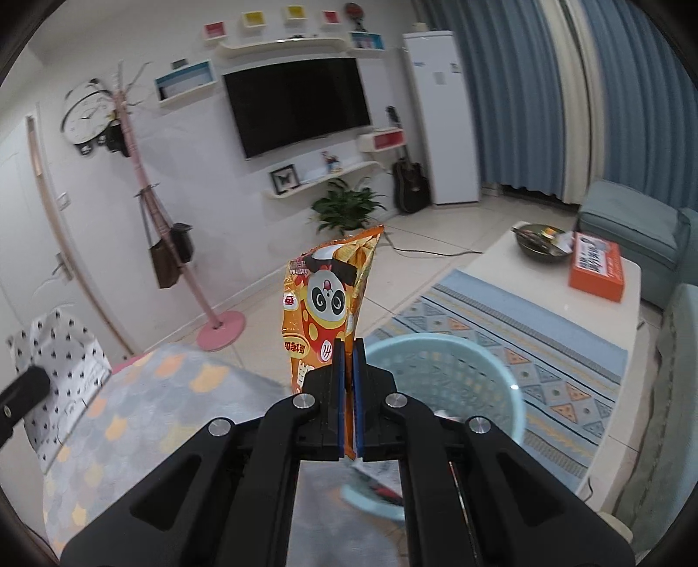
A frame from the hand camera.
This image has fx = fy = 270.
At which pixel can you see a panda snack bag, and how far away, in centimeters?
x=325, y=300, 14 cm
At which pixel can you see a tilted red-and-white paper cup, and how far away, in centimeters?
no tilted red-and-white paper cup in this image
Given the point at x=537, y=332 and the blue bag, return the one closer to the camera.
blue bag not visible
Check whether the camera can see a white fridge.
yes
